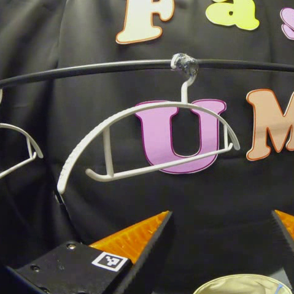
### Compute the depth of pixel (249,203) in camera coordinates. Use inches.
Approximately 21.5 inches.

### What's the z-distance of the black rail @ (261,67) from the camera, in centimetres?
Approximately 23.9 centimetres.

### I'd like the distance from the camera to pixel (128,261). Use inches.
Approximately 3.4 inches.

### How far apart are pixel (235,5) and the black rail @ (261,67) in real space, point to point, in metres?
Approximately 0.494 metres.

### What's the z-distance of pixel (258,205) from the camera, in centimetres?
Approximately 53.9 centimetres.

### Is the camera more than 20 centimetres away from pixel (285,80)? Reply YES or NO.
YES.

